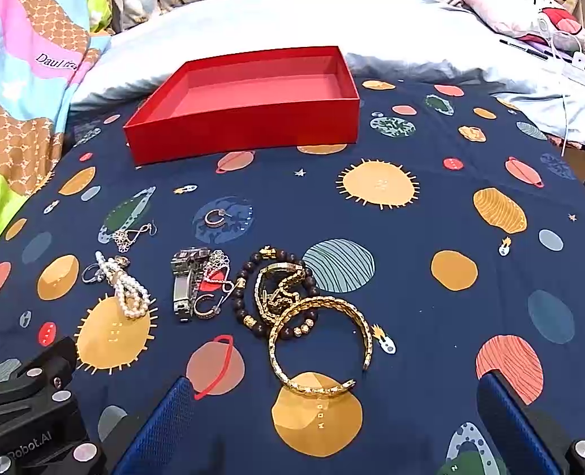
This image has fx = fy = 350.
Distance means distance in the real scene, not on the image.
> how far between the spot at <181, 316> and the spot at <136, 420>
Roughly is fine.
roughly 0.14m
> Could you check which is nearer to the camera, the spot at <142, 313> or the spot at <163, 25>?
the spot at <142, 313>
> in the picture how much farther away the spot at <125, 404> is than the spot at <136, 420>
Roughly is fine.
roughly 0.09m
